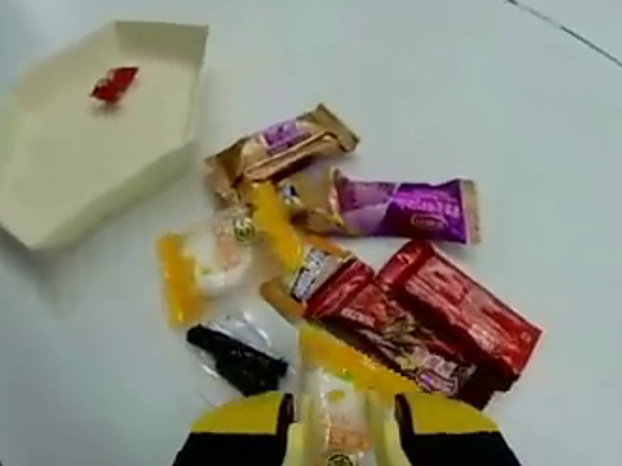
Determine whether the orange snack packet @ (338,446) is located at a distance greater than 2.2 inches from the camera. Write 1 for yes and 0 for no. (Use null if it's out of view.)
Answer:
1
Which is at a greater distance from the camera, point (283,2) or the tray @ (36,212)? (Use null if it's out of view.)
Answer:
The more distant is point (283,2).
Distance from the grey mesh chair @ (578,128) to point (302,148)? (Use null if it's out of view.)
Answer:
null
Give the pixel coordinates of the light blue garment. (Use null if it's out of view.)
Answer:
null
